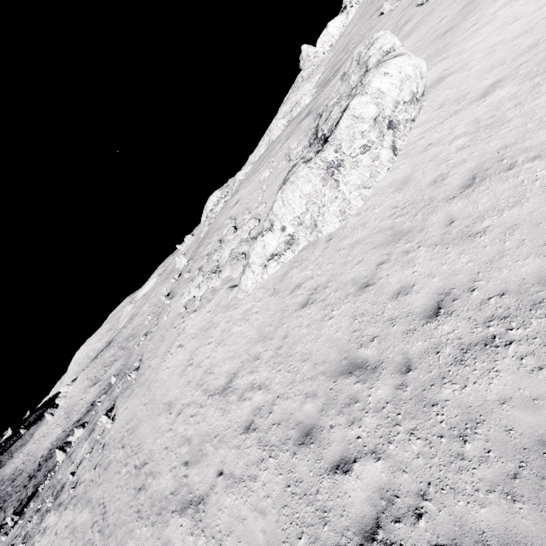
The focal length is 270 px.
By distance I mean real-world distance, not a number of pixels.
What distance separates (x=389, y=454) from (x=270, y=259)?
838cm

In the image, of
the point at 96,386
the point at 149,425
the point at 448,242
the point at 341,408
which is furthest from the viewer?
the point at 96,386

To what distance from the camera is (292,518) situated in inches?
215

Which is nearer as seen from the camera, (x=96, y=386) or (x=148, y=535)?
(x=148, y=535)

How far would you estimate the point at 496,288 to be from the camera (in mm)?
5367

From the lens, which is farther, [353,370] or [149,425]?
[149,425]

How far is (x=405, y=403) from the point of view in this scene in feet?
17.3

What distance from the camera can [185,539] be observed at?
23.0ft

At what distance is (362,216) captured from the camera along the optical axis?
10.0 m

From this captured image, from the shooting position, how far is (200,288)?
16328 mm

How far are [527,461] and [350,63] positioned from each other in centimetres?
1868

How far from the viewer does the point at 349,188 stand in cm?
1044

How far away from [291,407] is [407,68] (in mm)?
11934

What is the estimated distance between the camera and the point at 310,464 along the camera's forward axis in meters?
5.86

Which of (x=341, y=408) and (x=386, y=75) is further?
(x=386, y=75)

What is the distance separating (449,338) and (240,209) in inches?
654

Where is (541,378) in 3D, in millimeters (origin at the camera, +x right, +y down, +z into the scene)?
(4058, 1593, 4129)

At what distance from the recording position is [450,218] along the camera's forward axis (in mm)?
7234

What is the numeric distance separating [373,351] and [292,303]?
396cm

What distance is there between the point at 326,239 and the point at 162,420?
405 inches

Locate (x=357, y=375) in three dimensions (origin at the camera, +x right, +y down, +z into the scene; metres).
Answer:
(1.96, 2.40, 6.38)

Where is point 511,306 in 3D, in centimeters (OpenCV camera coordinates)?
(437, 62, 500)

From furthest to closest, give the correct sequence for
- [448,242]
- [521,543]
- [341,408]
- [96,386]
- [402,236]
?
[96,386], [402,236], [448,242], [341,408], [521,543]
